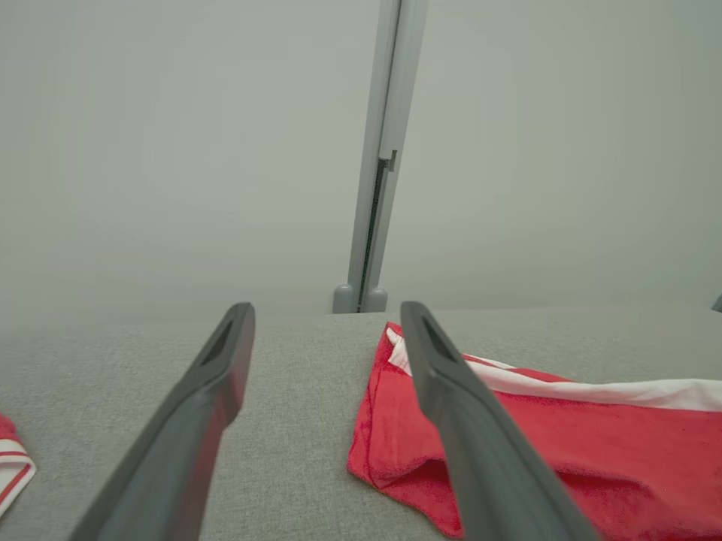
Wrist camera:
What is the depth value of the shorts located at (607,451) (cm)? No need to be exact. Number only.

25

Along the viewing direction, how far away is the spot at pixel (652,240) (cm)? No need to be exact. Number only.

85

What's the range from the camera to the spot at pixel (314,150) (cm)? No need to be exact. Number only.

62

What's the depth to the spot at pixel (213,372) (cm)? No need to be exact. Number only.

8

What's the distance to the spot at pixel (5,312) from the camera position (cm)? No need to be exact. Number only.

60

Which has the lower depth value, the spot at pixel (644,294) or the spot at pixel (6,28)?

spot at pixel (6,28)

